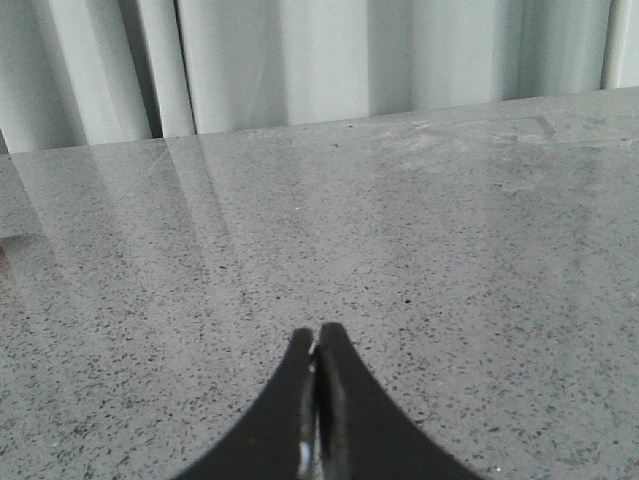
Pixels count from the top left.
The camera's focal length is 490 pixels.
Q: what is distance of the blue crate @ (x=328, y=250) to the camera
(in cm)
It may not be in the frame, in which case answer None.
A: None
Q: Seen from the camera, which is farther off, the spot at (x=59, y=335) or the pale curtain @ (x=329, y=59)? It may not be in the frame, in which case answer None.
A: The pale curtain @ (x=329, y=59).
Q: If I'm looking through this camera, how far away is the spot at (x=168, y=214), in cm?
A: 42.1 cm.
